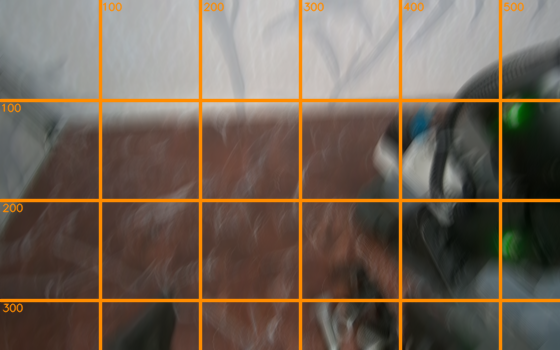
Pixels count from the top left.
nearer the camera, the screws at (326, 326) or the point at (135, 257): the screws at (326, 326)
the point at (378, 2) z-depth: 373 millimetres
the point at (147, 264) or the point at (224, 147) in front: the point at (147, 264)
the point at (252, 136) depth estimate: 436 millimetres
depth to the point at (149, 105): 486 millimetres
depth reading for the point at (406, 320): 88 millimetres
